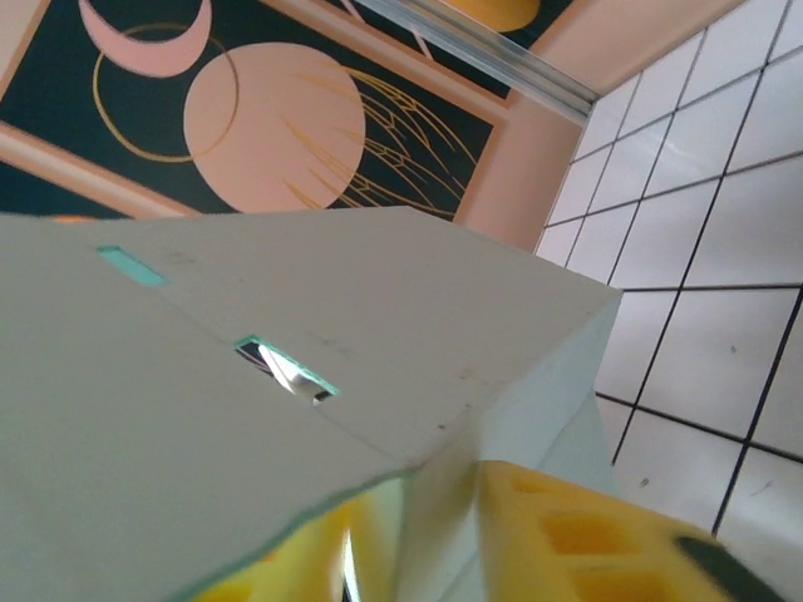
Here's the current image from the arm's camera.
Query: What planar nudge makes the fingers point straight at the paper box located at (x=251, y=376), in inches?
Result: 0.9 inches left, then 1.2 inches up
